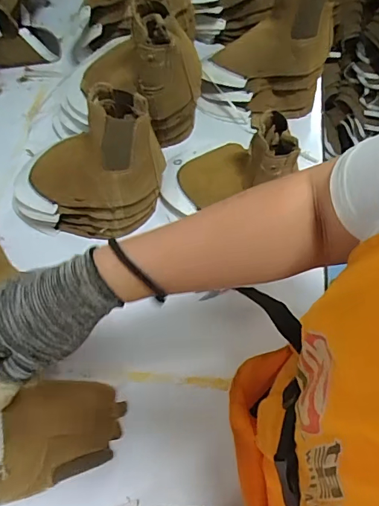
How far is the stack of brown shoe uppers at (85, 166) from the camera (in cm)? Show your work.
Endpoints: (101, 83), (101, 239)
Real size ≈ 24.2 cm
Size in the image = 239 - 83 = 156 px
Focal length ≈ 430 px
Distance = focal length · real size / size in the image = 430 · 24.2 / 156 = 66.7 cm
